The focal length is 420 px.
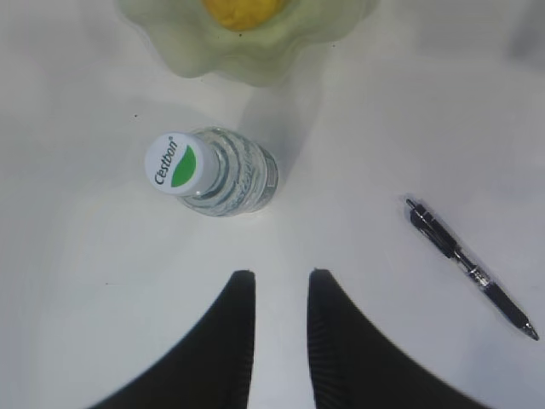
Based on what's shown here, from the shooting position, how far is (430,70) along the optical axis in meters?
0.35

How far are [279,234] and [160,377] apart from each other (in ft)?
1.01

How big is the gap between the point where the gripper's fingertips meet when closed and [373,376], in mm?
53

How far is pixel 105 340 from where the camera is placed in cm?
40.6

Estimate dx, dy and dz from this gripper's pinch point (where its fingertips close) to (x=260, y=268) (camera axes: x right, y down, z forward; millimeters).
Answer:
(-14, 39, 259)

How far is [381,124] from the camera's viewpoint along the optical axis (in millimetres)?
362

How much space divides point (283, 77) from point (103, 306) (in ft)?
0.90

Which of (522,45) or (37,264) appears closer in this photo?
(522,45)

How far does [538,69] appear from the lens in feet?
1.11

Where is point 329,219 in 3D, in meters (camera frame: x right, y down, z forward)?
(0.049, 0.025, 0.369)

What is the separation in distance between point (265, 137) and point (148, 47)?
14.3cm

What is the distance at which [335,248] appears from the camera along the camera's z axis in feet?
1.21

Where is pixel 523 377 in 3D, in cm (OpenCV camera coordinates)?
(20.2, 15.1, 34.1)

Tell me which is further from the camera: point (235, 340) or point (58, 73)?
point (58, 73)

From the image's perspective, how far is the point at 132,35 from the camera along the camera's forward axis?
40.3 centimetres

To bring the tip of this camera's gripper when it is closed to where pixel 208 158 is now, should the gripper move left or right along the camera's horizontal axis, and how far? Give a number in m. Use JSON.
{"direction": "left", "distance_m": 0.035}

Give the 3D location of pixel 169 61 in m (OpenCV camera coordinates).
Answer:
(-0.084, -0.104, 0.339)

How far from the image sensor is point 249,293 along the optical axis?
103 mm

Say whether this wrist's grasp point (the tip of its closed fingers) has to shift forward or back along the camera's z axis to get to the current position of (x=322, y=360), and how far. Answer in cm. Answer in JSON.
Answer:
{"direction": "back", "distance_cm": 2.6}

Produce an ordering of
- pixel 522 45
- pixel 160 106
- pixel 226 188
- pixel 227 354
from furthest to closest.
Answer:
pixel 160 106 → pixel 522 45 → pixel 226 188 → pixel 227 354

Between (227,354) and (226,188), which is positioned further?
(226,188)

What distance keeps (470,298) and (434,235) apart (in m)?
0.06

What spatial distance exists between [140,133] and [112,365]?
0.22 m

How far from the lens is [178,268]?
1.290ft

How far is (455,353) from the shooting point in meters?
0.35

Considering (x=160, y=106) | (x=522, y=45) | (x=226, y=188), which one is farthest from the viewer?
(x=160, y=106)

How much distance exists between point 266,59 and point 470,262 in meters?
0.24
